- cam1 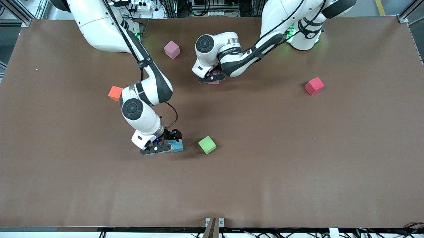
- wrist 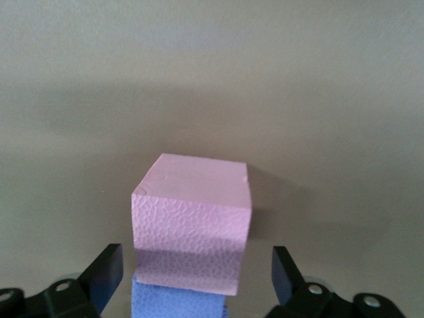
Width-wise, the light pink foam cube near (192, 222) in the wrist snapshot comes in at 2 inches.
